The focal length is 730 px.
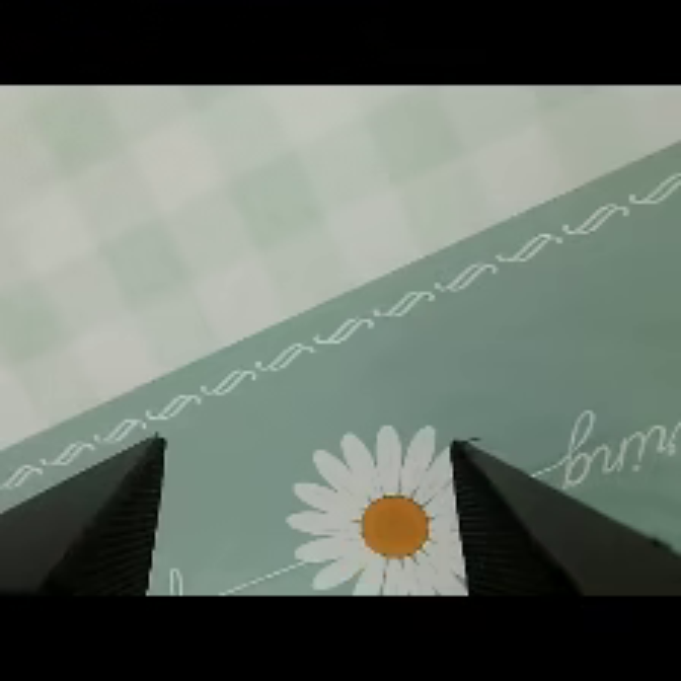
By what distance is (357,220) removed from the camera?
0.38m

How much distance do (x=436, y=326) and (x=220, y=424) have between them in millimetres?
131

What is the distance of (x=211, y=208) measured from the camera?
0.39 meters

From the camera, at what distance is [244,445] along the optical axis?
0.41 meters

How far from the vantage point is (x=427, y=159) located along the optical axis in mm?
374

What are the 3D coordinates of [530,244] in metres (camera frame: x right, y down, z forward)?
(0.110, -0.056, 0.378)

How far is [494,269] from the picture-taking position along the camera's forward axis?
0.38m

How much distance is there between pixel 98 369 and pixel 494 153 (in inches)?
9.55

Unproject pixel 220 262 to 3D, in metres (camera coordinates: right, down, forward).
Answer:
(-0.052, -0.048, 0.392)

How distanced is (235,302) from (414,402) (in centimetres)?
11.2

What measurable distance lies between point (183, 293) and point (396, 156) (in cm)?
13.4

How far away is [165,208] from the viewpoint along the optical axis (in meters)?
0.39

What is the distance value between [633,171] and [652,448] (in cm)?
14.6

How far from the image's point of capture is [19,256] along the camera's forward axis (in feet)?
1.31

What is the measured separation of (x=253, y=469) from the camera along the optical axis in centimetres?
41.3

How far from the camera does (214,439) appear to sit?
0.41 metres

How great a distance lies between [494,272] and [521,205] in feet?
0.12

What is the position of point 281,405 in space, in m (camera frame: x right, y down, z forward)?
(-0.020, 0.030, 0.405)
